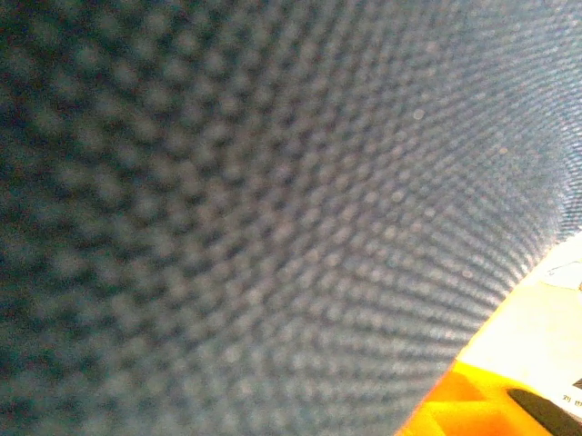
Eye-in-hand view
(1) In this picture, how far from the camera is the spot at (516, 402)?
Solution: 61 millimeters.
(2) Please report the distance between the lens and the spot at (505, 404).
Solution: 60 millimeters.
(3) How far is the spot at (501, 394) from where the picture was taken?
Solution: 63 millimeters.
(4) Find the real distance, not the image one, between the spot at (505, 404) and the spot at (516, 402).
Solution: 2 millimeters.
